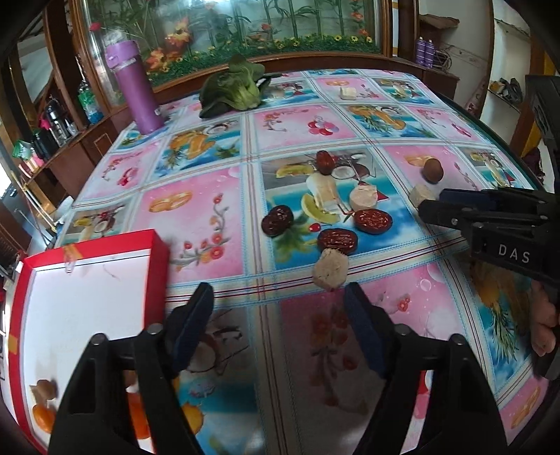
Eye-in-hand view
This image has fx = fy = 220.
quick check: the point at 232,240 or the point at 184,326 closer to cam? Answer: the point at 184,326
Report the depth value at the point at 225,148. A rough figure will do. Say it as you would aloud. Answer: two hundred fifty-two millimetres
Work out which of the point at 324,116 and the point at 405,136 is closer to the camera. Answer: the point at 405,136
Compute the depth of the point at 123,219 in camera coordinates. A rough figure will do. Say it as you would aloud. Answer: two hundred one millimetres
Depth of the point at 330,369 from the viewer? A rough figure will do. Say it as you would aloud. Answer: one hundred three millimetres
distance from the point at 330,369 to the point at 324,116? A rough figure will do. Say it as you would aloud. Answer: three hundred eight millimetres
